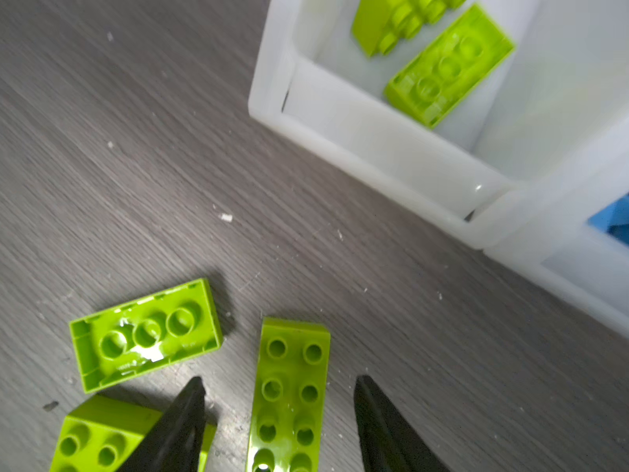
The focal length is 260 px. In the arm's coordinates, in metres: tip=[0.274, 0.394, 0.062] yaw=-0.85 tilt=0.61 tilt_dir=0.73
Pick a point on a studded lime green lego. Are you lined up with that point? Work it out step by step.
Studded lime green lego: pixel (468, 51)
Going straight down, the gripper lands at: (280, 367)
Offset right in the picture ≈ 0.098 m
Offset up in the picture ≈ 0.145 m
Picture right, in the arm's axes = (cos(yaw), sin(yaw)) = (cos(-0.85), sin(-0.85)) = (0.660, -0.751)
Picture up, in the arm's axes = (-sin(yaw), cos(yaw)) = (0.751, 0.660)
Move = offset right × picture right + offset up × picture up = 0.098 × (0.660, -0.751) + 0.145 × (0.751, 0.660) = (0.174, 0.022) m
Target = tip + move = (0.274, 0.394) + (0.174, 0.022) = (0.448, 0.416) m
Length of the move = √(0.174² + 0.022²) = 0.175 m
Lined up (within 0.02 m)? 0.175 ≥ 0.02, so no
